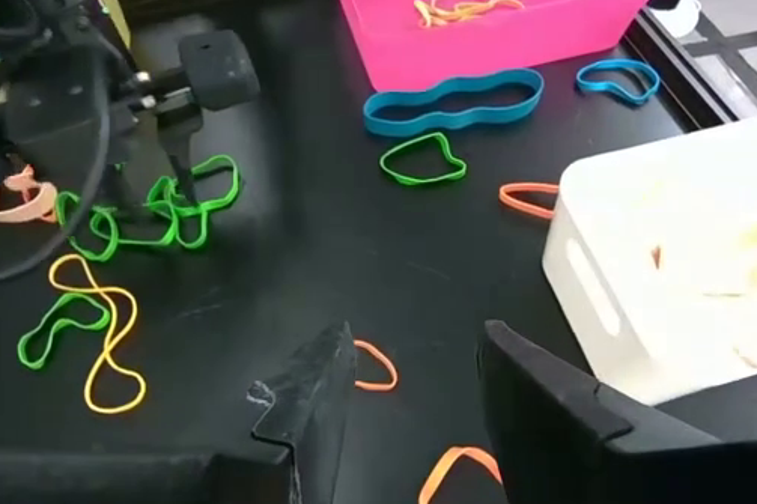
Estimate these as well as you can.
Question: The pink basket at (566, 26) — how far ahead of the fingertips along the approach axis?
[A] 19.5 centimeters
[B] 10.6 centimeters
[C] 36.0 centimeters
[D] 5.7 centimeters
Answer: C

Question: To line the hand up with the pink basket, how far left or right, and how far up or down?
[A] 15.0 centimeters to the right, 9.9 centimeters down
[B] 15.0 centimeters to the right, 9.9 centimeters up
[C] 15.0 centimeters to the left, 9.9 centimeters up
[D] 15.0 centimeters to the left, 9.9 centimeters down
Answer: B

